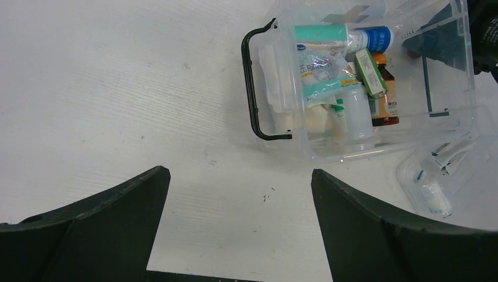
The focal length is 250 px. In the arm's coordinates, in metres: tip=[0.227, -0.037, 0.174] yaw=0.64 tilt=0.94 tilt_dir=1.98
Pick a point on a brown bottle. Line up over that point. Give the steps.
Brown bottle: at (383, 106)
Spot straight below the gripper: (202, 160)
Gap right in the image: about 0.229 m
Gap up in the image: about 0.073 m
Image right, in the arm's axes = (cos(yaw), sin(yaw)) = (cos(0.64), sin(0.64)) = (0.802, 0.597)
Image up, in the arm's axes = (-sin(yaw), cos(yaw)) = (-0.597, 0.802)
Move = gap right * image right + gap up * image up = 0.229 * (0.802, 0.597) + 0.073 * (-0.597, 0.802) = (0.140, 0.195) m
New position = tip + move = (0.227, -0.037) + (0.140, 0.195) = (0.367, 0.158) m
Length of the move = sqrt(0.140^2 + 0.195^2) = 0.240 m
Lined up before moving (within 0.02 m)? 0.240 >= 0.02, so no
